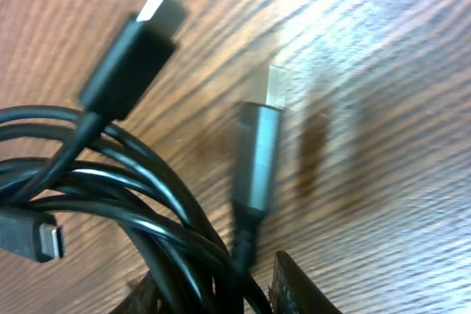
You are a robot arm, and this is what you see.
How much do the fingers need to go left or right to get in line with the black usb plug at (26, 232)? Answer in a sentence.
That's 2.4 inches left.

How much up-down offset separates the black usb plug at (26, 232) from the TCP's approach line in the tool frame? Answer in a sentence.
Move 0.7 inches up.

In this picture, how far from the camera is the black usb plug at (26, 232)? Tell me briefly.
Approximately 3.3 inches.

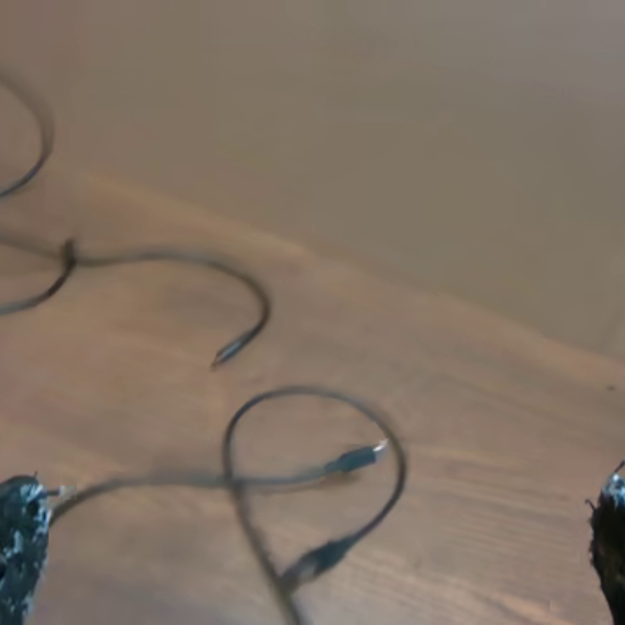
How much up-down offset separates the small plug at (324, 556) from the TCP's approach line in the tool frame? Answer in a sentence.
Move 8.3 inches down.

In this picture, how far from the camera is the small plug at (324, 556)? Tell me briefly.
Approximately 13.4 inches.

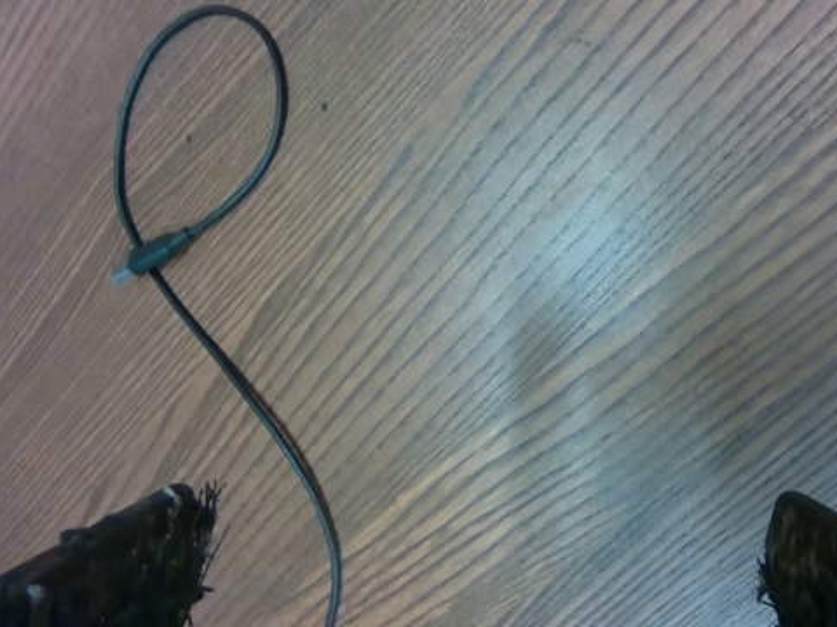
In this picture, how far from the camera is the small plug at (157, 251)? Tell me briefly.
Approximately 11.9 inches.

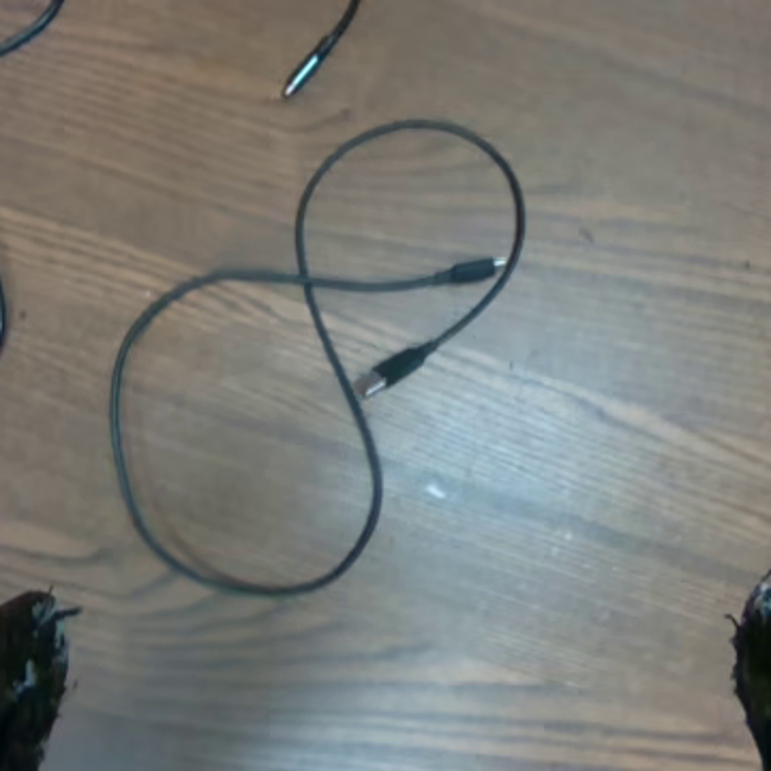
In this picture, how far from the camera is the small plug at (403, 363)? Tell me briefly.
Approximately 15.5 inches.

